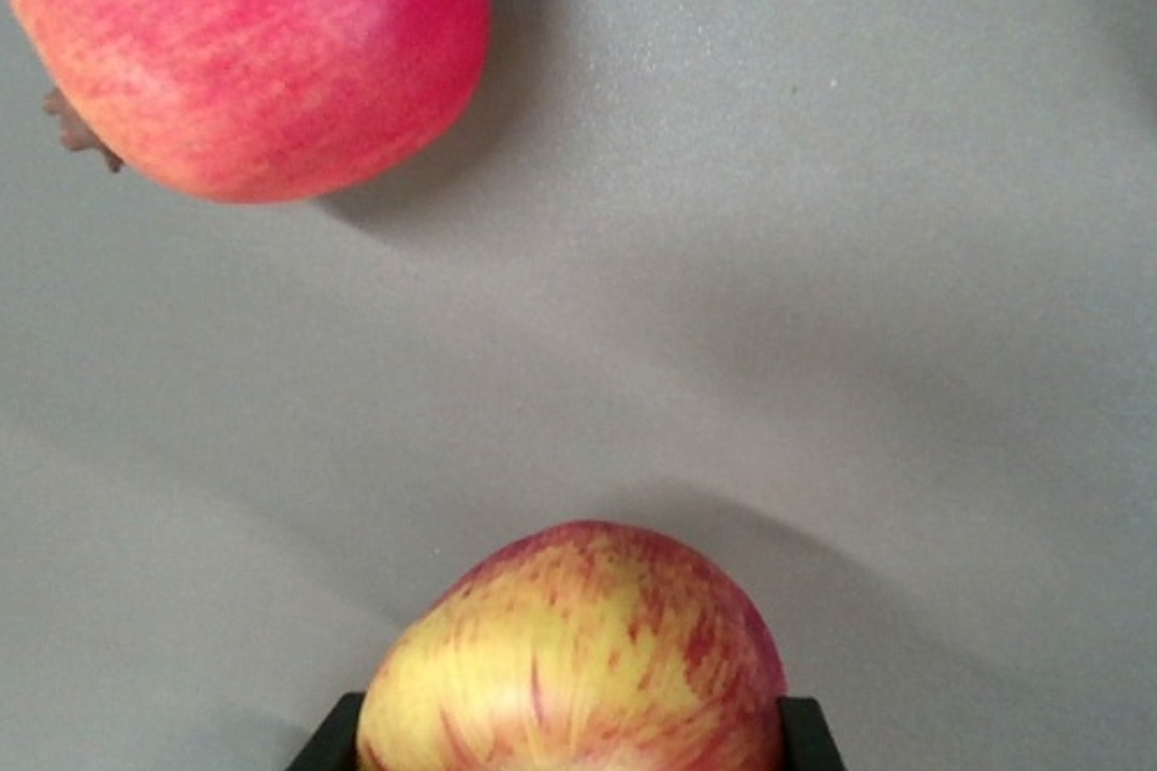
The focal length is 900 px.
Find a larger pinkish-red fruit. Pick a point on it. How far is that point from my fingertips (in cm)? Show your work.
Where the fingertips would meet: at (578, 763), depth ≈ 16.4 cm
Larger pinkish-red fruit: at (239, 15), depth ≈ 13.1 cm
Ahead = object depth - fingertip depth = 13.1 - 16.4 = -3.3 cm
Right of the fingertips ≈ -4.8 cm
Down from the fingertips ≈ -12.2 cm
Straight-line distance = √(ahead² + right² + down²) = √((-3.3)² + (-4.8)² + (-12.2)²) = 13.5 cm
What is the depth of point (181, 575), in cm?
23.9
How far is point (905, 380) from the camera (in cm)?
19.0
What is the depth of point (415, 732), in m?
0.124
